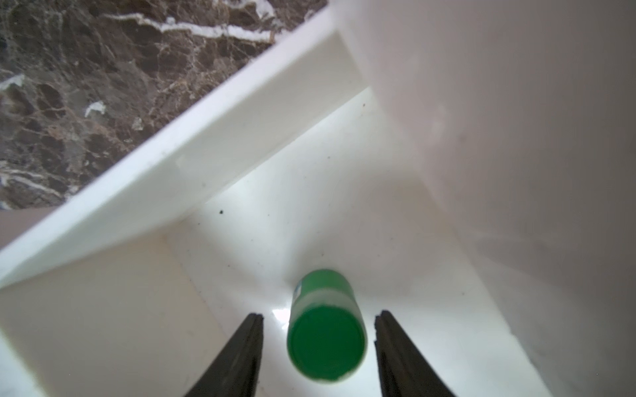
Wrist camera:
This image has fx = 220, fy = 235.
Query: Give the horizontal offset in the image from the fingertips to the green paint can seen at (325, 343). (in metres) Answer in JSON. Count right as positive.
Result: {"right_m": 0.003}
